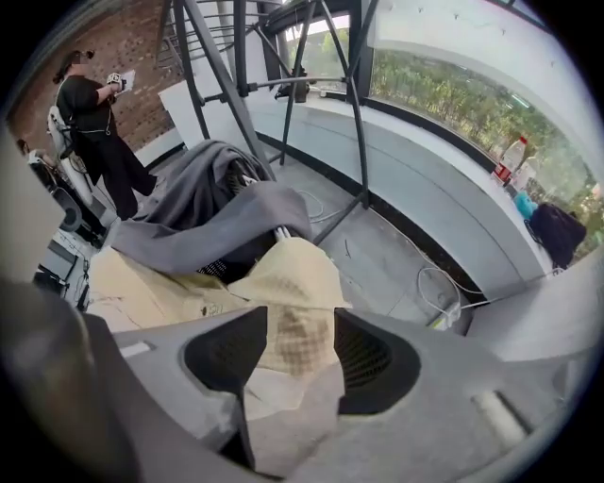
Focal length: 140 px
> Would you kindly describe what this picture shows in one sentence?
A fisheye view from a robot's gripper shows cream and grey fabric in front of it, with a dark metal frame, a curved window ledge and a person in black standing in the background.
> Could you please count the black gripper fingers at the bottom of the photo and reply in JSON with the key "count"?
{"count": 2}
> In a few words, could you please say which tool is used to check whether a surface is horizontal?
A spirit level
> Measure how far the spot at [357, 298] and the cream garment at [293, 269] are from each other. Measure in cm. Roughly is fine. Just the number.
46
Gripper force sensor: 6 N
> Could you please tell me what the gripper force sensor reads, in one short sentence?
The gripper force sensor reads 6 N.
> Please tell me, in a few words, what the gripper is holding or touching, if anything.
Cream-coloured fabric
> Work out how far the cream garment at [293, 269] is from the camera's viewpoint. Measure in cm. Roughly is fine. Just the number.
13
